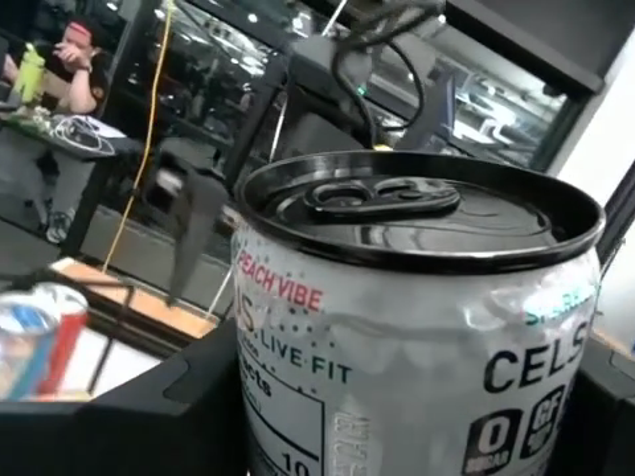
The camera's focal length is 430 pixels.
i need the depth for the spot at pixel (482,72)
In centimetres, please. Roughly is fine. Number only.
326
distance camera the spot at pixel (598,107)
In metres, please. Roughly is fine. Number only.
3.25
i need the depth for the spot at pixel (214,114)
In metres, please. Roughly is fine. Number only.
3.25
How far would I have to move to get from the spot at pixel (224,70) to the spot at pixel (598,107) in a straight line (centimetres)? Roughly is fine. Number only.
289
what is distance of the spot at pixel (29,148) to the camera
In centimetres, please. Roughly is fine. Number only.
248
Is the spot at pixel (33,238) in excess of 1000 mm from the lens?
yes
